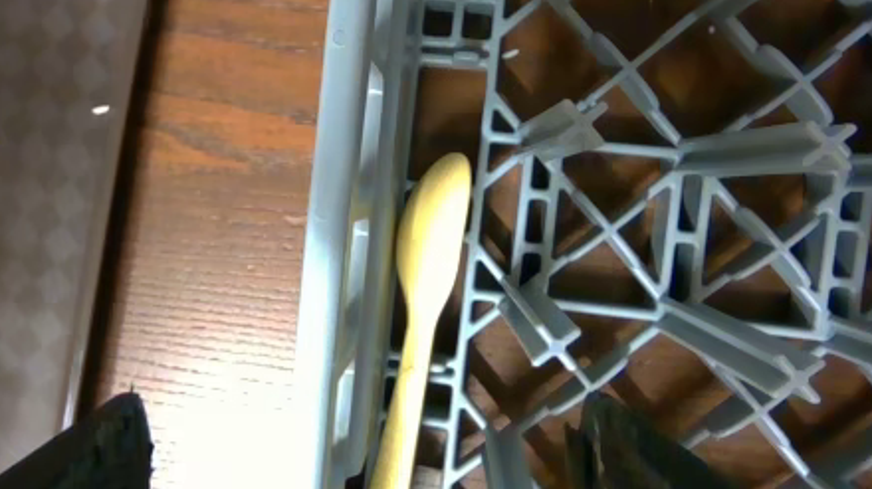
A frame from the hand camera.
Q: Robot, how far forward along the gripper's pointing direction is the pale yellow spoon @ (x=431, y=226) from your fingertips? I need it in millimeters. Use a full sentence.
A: Only counting the approach direction, the pale yellow spoon @ (x=431, y=226) is forward of the fingertip plane by 116 mm.
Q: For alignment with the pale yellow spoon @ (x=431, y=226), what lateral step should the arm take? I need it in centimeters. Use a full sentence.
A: The sideways correction needed to align the end effector with the pale yellow spoon @ (x=431, y=226) is 2.5 cm to the right.
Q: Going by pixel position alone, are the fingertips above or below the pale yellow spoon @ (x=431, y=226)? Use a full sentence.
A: In the photo, the fingertips are below the pale yellow spoon @ (x=431, y=226).
